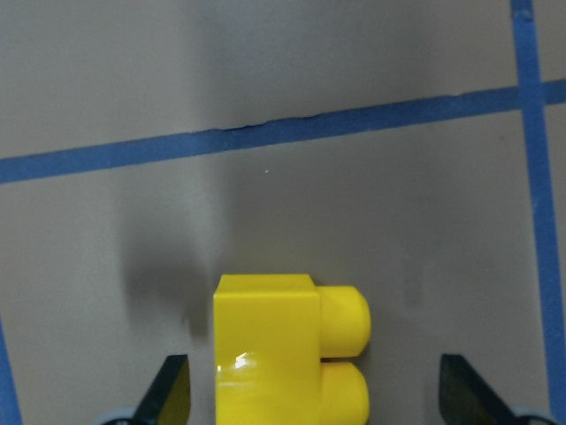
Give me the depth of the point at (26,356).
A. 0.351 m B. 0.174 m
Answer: B. 0.174 m
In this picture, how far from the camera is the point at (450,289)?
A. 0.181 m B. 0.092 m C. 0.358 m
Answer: A. 0.181 m
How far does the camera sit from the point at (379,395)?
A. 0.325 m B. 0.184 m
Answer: B. 0.184 m
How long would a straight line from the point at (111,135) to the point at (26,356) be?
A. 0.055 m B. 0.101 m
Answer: B. 0.101 m
